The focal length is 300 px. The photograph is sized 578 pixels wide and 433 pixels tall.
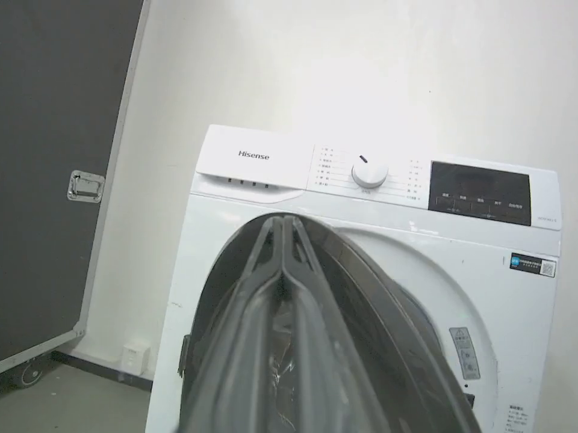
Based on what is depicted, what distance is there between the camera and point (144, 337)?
110.7 centimetres

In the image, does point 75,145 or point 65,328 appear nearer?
point 75,145

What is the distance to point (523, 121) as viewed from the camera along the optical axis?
0.905 m

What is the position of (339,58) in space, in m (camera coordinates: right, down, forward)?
(0.173, -0.543, 0.993)

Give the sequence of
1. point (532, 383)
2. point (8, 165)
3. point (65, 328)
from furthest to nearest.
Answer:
1. point (65, 328)
2. point (8, 165)
3. point (532, 383)

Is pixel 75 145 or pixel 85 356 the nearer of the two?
pixel 75 145

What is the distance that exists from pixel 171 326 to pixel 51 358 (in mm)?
1071

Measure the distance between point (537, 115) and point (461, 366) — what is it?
0.891 m

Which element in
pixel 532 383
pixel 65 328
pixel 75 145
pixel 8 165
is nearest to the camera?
pixel 532 383

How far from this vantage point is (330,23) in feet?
3.269

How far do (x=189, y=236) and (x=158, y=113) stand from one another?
0.790 metres

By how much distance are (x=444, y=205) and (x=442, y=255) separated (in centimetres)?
7.7

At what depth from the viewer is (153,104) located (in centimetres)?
108.9

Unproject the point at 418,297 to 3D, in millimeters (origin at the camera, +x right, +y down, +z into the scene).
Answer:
(205, 129, 467)

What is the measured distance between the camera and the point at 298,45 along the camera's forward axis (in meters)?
1.012

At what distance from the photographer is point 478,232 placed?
1.453 ft

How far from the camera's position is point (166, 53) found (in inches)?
42.51

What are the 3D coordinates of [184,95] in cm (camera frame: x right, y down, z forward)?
(-38.6, -44.5, 107.2)

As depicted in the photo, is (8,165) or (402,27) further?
(402,27)

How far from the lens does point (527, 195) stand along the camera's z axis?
450 millimetres

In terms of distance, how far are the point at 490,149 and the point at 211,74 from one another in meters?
0.984

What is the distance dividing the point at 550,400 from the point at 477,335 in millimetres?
841

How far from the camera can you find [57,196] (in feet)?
2.917
